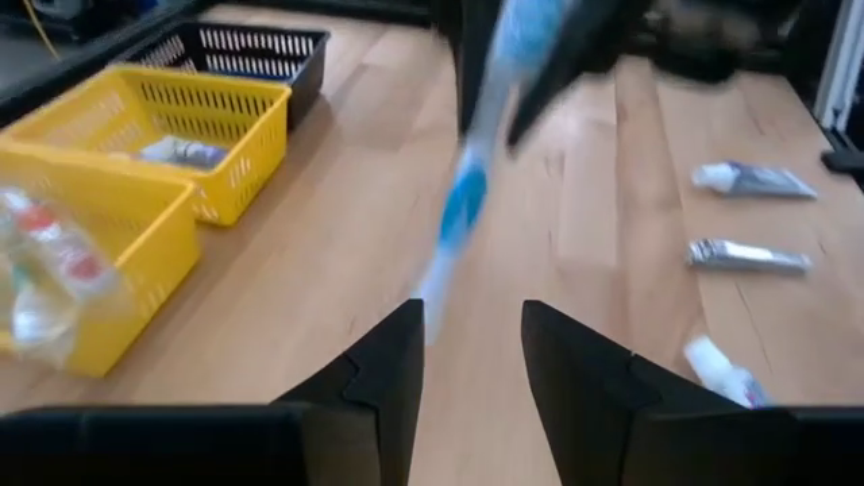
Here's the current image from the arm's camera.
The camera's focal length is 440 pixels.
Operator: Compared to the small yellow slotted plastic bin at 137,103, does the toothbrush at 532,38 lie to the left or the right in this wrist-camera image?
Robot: right
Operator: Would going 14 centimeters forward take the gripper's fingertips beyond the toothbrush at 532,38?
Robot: Yes
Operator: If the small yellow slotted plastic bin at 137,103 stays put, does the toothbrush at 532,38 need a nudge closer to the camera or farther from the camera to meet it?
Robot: farther
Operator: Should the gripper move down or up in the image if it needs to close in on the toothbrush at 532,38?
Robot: up
